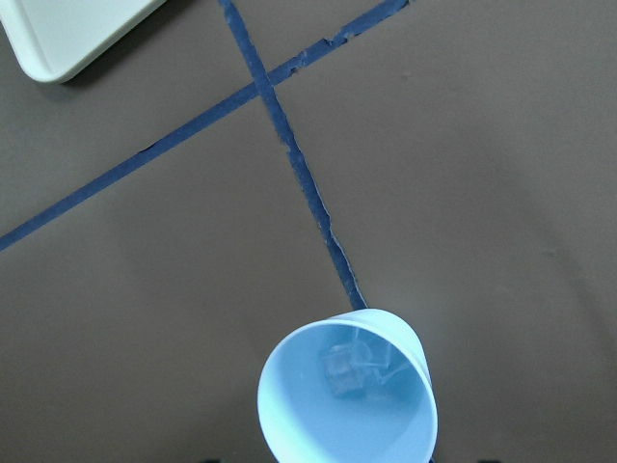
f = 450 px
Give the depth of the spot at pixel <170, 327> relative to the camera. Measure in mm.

309 millimetres

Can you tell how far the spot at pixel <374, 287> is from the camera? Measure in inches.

10.4 inches

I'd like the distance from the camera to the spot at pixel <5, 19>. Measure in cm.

34.5 centimetres

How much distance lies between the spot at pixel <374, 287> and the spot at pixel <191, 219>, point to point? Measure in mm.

131 millimetres

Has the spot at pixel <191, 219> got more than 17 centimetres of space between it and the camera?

yes

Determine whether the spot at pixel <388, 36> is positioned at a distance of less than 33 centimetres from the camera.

yes

